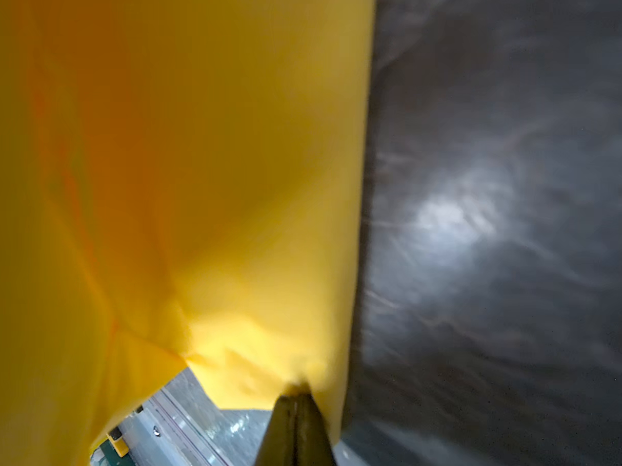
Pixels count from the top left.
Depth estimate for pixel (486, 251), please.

2 inches

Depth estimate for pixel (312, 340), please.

3 inches

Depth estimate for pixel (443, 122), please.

2 inches

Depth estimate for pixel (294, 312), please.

3 inches

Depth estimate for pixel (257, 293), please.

3 inches

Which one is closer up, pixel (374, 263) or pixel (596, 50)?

pixel (596, 50)

